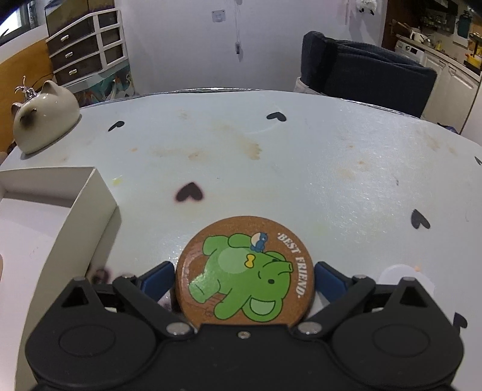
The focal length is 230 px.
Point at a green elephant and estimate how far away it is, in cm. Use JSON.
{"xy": [253, 278], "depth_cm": 12.1}
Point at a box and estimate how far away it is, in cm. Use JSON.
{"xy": [56, 212], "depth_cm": 19.3}
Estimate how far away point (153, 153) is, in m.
0.252
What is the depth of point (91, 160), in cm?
25.6
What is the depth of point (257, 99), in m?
0.328
